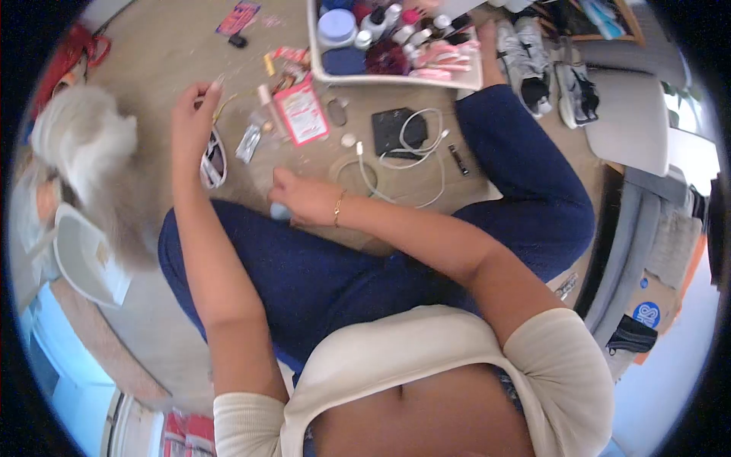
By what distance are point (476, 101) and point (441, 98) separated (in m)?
0.083

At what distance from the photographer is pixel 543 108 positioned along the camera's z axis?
389 millimetres

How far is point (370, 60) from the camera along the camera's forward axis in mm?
280

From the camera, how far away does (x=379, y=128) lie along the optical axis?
39.9 centimetres

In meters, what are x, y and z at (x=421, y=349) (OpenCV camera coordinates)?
(0.045, 0.099, 0.175)

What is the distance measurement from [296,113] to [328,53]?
0.120 meters

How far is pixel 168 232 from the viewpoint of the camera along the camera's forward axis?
24.9cm

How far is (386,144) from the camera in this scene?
0.409 m

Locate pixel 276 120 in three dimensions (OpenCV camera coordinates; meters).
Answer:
(-0.153, -0.186, 0.340)

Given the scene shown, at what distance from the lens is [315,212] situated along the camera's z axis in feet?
0.993

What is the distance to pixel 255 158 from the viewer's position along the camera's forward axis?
1.170ft

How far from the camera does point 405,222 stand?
0.974 feet

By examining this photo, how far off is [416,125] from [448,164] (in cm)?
11.2

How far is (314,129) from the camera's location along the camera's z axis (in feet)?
1.206

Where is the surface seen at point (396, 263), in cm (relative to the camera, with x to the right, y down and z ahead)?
(4.2, 4.5, 33.6)
